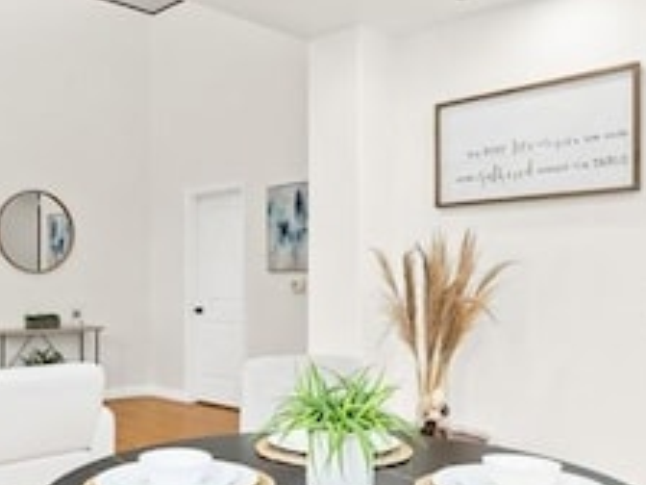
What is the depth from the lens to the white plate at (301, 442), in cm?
188.9
